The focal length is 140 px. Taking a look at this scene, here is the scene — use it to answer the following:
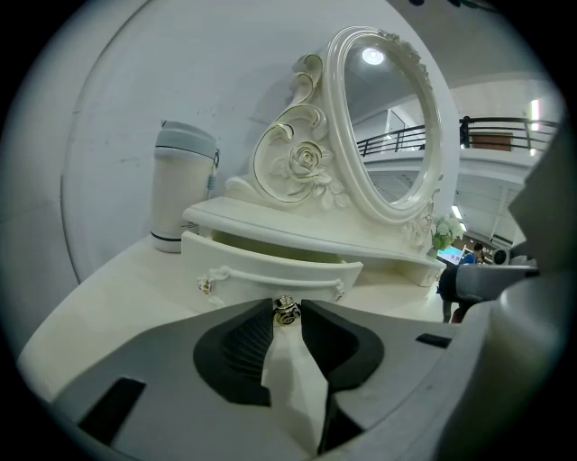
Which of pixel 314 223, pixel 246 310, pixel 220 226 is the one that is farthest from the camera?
pixel 314 223

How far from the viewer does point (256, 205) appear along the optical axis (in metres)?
0.23

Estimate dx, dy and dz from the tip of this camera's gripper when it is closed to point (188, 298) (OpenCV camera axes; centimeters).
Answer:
(-11.0, 1.8, 0.4)

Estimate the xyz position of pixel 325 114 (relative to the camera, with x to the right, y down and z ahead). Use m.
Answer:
(0.070, -0.215, 0.204)

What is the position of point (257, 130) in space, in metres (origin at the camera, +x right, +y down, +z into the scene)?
(-0.061, -0.204, 0.239)

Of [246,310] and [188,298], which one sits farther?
[188,298]

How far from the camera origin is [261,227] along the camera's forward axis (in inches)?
4.35

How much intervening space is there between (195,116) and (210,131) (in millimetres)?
51

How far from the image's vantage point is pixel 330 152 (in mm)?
236

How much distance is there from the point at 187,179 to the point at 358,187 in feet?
1.00

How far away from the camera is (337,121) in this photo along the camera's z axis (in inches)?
8.11

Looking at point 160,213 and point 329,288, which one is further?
point 160,213

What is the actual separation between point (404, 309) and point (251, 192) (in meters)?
0.37

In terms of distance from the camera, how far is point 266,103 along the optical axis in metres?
0.23

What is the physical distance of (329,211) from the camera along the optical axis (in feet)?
0.91

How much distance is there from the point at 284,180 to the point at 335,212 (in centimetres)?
13.1

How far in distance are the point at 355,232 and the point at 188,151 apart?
0.36 meters

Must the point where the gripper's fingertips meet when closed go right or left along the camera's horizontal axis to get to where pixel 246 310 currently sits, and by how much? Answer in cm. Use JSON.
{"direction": "left", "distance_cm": 3.5}

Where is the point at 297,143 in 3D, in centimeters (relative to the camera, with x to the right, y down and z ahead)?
(1.7, -15.3, 21.7)

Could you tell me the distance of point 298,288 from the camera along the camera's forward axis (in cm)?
11.4

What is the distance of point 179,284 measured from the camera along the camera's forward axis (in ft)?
0.41

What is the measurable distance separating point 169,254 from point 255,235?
15.9 cm

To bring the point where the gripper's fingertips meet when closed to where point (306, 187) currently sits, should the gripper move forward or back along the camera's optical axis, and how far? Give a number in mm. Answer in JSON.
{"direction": "forward", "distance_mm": 136}

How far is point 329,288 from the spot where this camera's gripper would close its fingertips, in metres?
0.04

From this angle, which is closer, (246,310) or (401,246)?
(246,310)

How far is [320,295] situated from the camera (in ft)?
0.40

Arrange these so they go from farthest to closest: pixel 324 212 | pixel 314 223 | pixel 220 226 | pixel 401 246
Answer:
pixel 401 246 > pixel 324 212 > pixel 314 223 > pixel 220 226
